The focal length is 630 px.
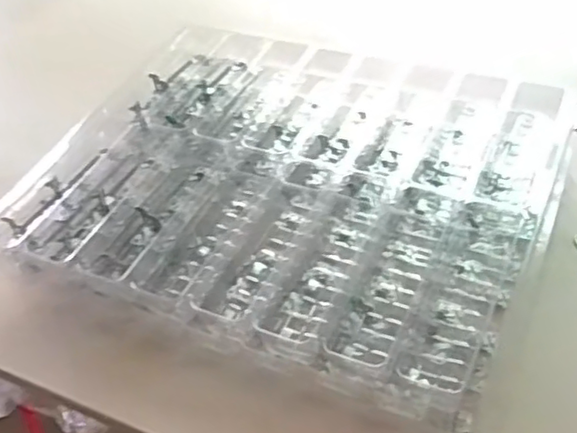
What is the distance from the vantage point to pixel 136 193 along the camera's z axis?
0.579 m

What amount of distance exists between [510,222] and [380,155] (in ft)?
0.476

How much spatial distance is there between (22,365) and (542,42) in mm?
779

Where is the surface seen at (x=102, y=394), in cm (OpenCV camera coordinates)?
(-15.5, 15.1, 54.0)

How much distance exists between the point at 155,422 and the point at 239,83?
341 mm

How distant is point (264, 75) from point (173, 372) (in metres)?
0.320

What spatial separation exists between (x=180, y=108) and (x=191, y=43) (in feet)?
0.334

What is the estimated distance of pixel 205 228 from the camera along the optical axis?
0.537 m

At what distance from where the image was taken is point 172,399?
1.715 ft

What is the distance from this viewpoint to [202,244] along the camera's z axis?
0.531 meters

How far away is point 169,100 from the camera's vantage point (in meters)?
0.656

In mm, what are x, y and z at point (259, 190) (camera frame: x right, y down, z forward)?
(-23, -22, 558)

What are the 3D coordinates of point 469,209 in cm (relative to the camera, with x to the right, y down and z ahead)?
(15.0, -0.5, 50.6)

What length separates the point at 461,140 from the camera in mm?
587

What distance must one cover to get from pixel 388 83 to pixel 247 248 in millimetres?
234

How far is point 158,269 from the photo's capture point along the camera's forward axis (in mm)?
515

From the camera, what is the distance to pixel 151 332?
540mm

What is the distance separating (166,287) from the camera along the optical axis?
0.509 metres
